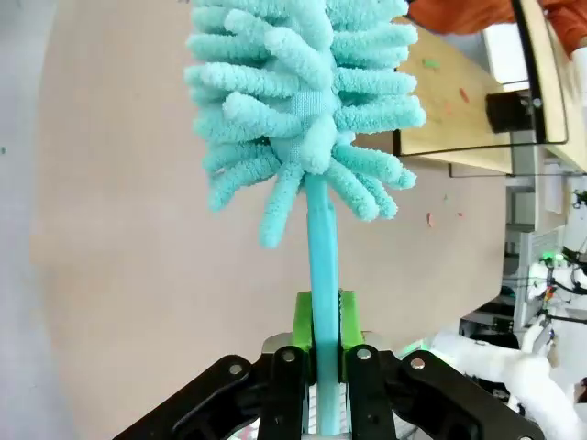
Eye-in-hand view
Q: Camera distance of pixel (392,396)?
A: 10.1 cm
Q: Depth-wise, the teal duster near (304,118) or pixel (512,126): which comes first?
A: the teal duster near (304,118)
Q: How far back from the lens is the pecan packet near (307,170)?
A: not found
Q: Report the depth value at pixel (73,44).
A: 29.7 cm
